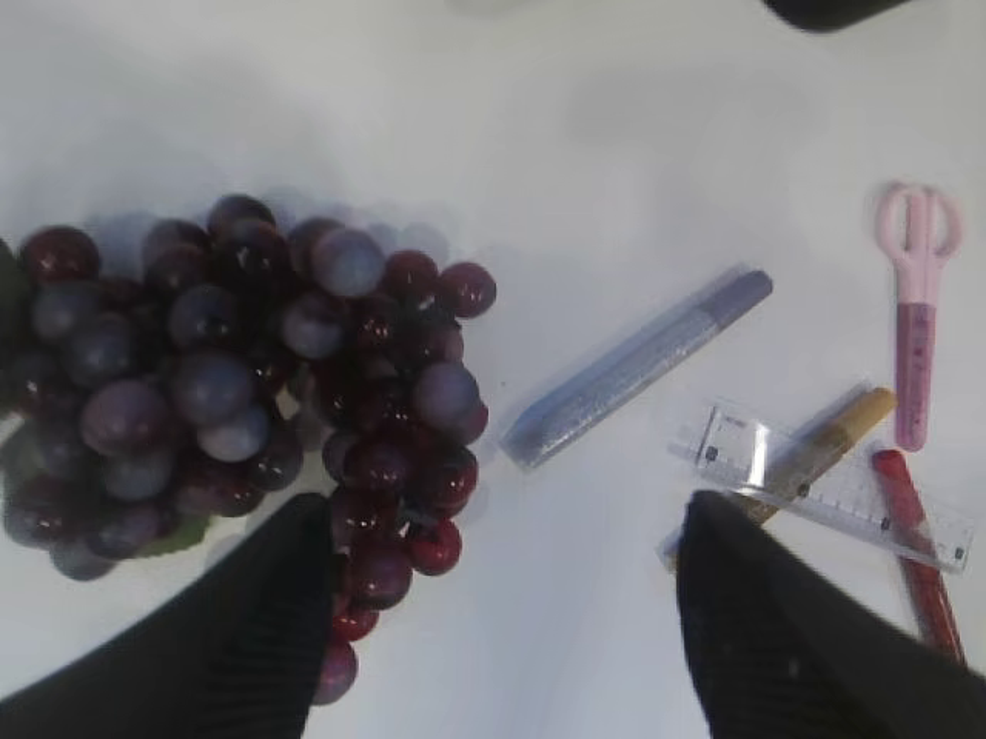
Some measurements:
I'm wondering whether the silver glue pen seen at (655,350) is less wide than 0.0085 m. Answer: No.
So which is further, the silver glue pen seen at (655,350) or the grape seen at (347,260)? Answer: Comparing the silver glue pen seen at (655,350) with the grape seen at (347,260), the object at greater depth is the silver glue pen.
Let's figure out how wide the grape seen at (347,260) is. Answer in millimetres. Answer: The breadth of the grape seen at (347,260) is about 18 mm.
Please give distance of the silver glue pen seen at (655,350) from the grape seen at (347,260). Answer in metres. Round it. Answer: Measured point to point, the silver glue pen seen at (655,350) and the grape seen at (347,260) are 0.14 m apart.
